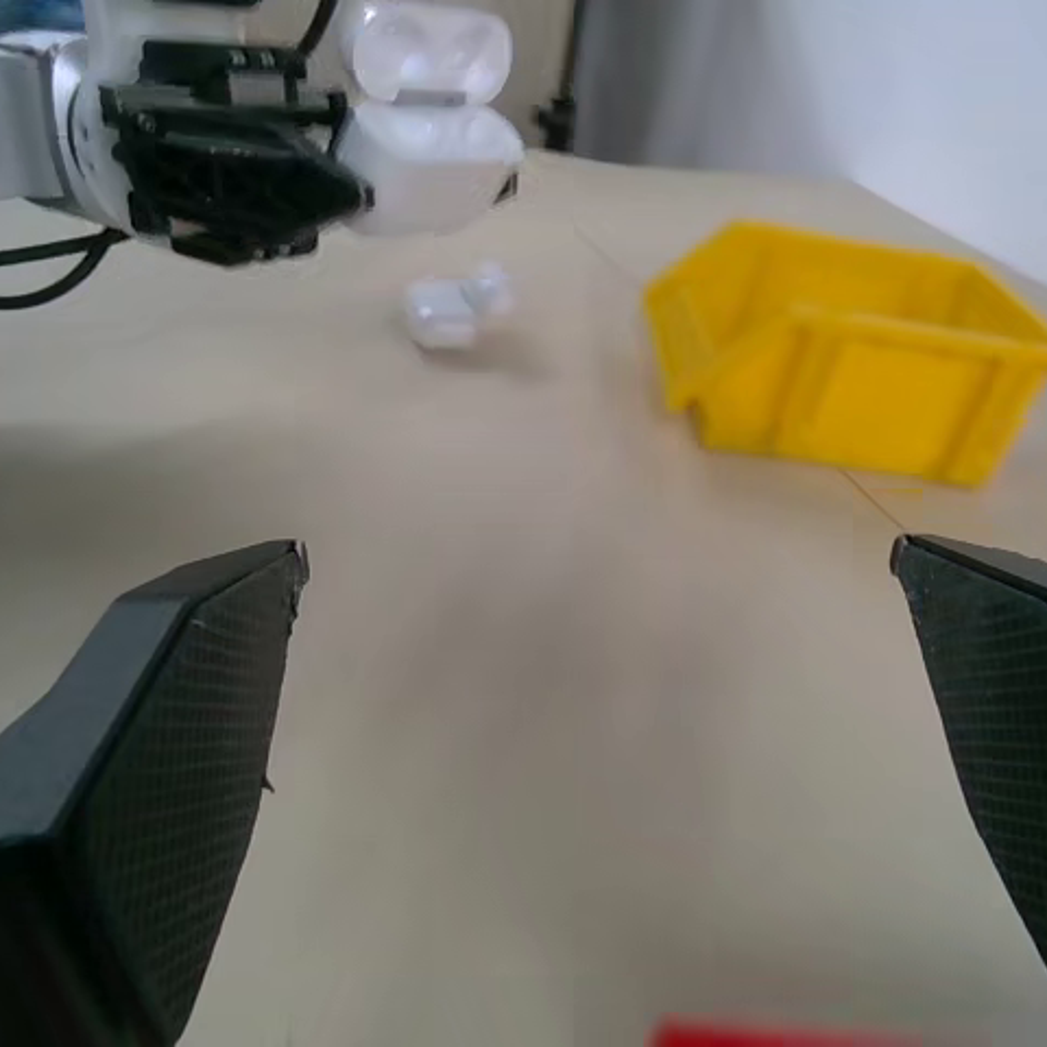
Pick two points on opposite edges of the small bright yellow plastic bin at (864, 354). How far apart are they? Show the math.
True span ≈ 19.8 cm
Edge pixels: (649, 323), (1046, 381)
Span in pixels = √((1046 - 649)² + (381 - 323)²) = 401 px
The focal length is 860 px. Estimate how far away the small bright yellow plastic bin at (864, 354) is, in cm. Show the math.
Depth = focal length × true span / span in pixels = 860 × 19.8 / 401 = 42.5 cm
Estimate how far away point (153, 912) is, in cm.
6.4
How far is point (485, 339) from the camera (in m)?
0.477
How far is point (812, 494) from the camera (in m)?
0.404
